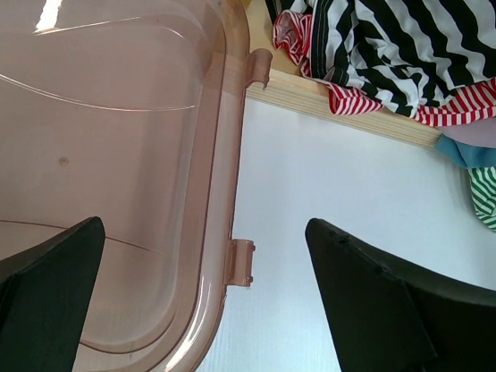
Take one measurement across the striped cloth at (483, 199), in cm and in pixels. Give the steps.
Real size ~ 7.4 cm
Opposite edges: (483, 168), (483, 222)
Size in the image = 222 - 168 = 54 px
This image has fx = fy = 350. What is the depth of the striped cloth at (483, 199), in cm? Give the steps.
Distance from the camera = focal length * real size / size in the image = 350 * 7.4 / 54 = 48.0 cm
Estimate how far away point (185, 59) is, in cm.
41.8
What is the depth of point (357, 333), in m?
0.102
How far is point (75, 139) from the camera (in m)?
0.376
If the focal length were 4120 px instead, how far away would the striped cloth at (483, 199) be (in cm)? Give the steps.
Distance from the camera = focal length * real size / size in the image = 4120 * 7.4 / 54 = 564.6 cm
